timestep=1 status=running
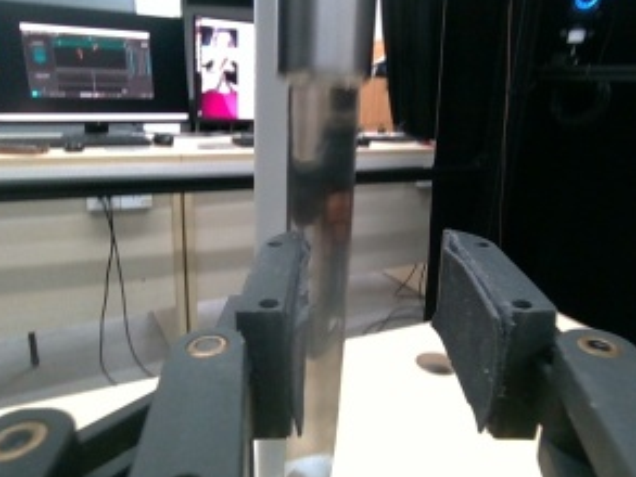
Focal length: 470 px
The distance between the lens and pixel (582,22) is 1.2 meters.
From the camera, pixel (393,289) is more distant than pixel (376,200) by 0.4 meters.
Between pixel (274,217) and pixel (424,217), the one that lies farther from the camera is pixel (424,217).
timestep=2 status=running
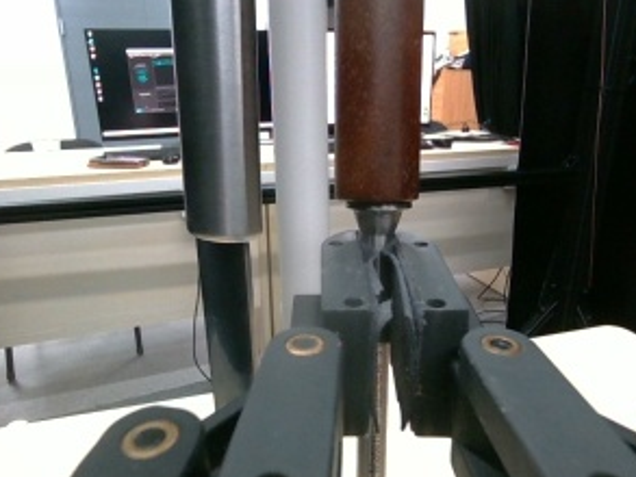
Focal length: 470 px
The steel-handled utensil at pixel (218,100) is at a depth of 0.1 meters.
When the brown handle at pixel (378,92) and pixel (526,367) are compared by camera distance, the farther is the brown handle at pixel (378,92).
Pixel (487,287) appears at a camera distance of 2.1 meters.
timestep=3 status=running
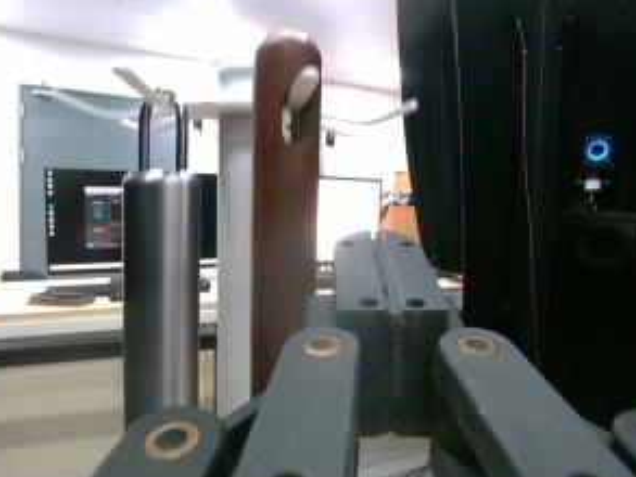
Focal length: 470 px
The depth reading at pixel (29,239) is 3.7 meters.
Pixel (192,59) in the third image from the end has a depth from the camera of 1.6 meters.
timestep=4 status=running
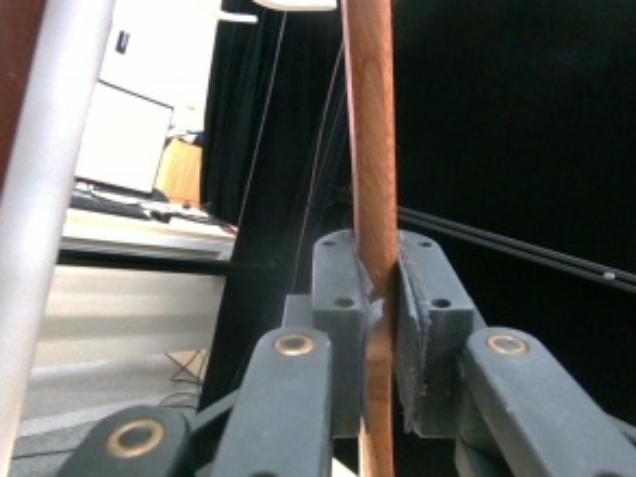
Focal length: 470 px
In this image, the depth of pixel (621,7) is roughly 1.0 meters.
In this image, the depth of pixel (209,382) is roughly 1.4 meters.
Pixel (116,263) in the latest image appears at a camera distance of 1.1 meters.
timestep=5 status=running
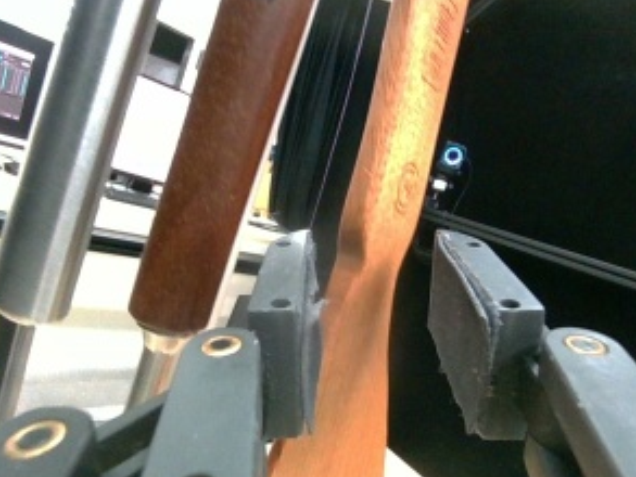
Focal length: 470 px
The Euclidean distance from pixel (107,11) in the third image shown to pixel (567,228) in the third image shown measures 3.5 meters.
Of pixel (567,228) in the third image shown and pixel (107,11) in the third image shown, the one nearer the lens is pixel (567,228) in the third image shown.
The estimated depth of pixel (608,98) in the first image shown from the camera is 1.2 meters.
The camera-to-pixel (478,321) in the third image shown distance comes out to 1.3 meters.
